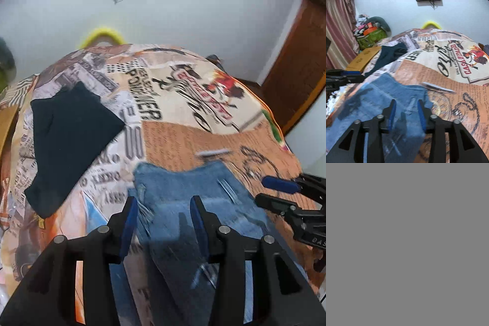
Of the printed bedspread at (x=465, y=93) and the green box at (x=370, y=37), the lower depth value goes to the printed bedspread.
The green box at (x=370, y=37) lies at a distance from pixel (x=412, y=54) of about one hundred thirty-five centimetres.
The camera depth at pixel (x=400, y=140) is eleven centimetres.
Between pixel (x=409, y=50) and pixel (x=412, y=54), the one more in the foreground is pixel (x=412, y=54).
The distance between the lens and pixel (x=426, y=109) is nine centimetres.
